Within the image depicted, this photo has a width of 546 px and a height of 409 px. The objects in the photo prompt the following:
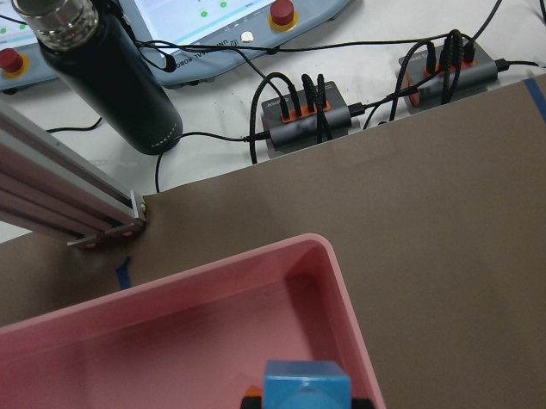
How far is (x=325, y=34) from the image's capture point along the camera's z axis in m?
0.526

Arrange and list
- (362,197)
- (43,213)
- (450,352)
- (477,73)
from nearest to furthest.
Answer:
(43,213) → (450,352) → (362,197) → (477,73)

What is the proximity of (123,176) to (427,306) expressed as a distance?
1.244 ft

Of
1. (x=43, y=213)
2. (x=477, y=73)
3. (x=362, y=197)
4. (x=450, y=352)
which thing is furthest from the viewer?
(x=477, y=73)

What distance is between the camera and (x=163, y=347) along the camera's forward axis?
0.331 metres

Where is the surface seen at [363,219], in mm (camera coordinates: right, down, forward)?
(79, 13, 346)

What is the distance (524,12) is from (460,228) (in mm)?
355

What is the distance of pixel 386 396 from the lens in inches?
12.05

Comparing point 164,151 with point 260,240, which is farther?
point 164,151

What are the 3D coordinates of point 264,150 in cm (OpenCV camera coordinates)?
(-1.0, -6.6, 48.6)

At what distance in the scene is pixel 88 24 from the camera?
1.058 feet

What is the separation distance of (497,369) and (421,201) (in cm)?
14.2

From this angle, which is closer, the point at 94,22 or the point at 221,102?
the point at 94,22

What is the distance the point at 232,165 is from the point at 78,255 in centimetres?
20.1

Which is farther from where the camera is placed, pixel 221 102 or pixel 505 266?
pixel 221 102

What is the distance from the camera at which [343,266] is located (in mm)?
337

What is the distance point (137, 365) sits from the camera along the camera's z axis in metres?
0.329

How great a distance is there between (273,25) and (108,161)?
270 mm

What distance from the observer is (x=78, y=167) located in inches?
10.53

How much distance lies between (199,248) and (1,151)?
18.2 cm

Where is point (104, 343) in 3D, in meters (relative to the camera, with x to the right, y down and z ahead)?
(-0.142, 0.117, 0.337)

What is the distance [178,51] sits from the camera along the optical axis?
504mm

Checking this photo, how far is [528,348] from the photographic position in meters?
0.306
